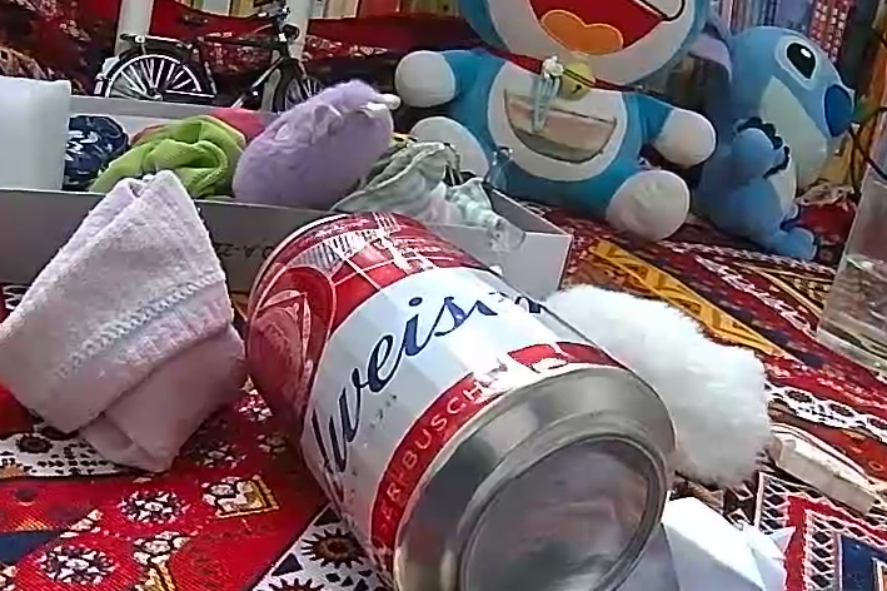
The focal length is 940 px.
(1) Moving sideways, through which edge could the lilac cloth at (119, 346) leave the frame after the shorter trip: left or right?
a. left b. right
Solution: a.
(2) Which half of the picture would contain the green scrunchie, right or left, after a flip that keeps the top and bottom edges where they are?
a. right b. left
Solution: a.
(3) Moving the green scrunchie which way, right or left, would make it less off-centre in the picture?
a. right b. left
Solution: a.
